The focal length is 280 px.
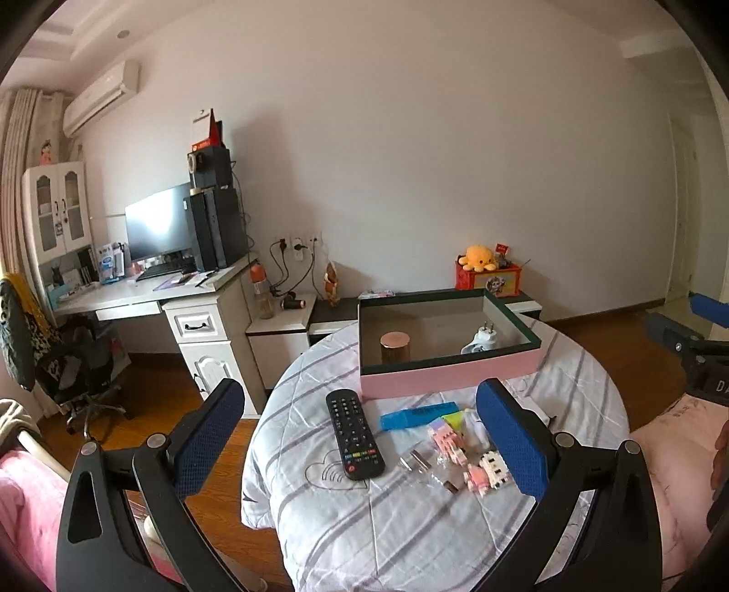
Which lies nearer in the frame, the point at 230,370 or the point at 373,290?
the point at 230,370

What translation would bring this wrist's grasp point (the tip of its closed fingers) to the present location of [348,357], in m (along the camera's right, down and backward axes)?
(-0.016, 0.065, -0.347)

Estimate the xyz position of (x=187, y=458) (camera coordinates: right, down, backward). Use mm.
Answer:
(-50, 47, -62)

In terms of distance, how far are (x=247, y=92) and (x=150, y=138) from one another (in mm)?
715

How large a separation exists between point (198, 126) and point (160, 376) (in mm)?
1616

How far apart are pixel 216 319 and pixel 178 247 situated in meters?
0.595

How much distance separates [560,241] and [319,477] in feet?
6.191

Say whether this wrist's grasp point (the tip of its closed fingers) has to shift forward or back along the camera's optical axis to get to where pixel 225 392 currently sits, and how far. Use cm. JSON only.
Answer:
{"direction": "back", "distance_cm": 4.0}

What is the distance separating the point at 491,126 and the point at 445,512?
168.4 centimetres

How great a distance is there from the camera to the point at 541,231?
4.668ft

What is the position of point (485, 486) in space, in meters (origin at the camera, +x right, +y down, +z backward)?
(0.126, 0.185, -0.212)

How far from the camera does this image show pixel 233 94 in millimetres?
1139

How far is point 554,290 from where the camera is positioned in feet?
5.133

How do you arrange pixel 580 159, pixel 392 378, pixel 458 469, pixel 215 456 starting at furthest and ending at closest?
pixel 580 159 → pixel 392 378 → pixel 458 469 → pixel 215 456

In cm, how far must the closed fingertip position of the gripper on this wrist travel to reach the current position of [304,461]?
22.1

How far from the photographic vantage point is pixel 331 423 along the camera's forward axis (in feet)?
1.104

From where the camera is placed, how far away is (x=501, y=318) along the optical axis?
0.490 m

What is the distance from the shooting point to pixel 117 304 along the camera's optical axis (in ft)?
3.209

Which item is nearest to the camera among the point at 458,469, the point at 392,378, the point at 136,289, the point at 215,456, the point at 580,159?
the point at 215,456

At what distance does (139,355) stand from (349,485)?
232.3 cm

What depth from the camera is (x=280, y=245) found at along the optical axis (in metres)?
1.442

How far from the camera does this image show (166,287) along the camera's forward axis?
102.4 cm

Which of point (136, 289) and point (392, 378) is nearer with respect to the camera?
point (392, 378)

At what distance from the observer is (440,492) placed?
22.5 centimetres

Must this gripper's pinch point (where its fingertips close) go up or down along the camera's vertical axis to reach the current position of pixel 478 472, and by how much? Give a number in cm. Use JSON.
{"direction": "down", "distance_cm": 13.9}

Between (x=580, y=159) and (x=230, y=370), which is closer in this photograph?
(x=230, y=370)

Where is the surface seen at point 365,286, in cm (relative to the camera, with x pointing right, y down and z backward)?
(4.2, -7.3, -154.1)
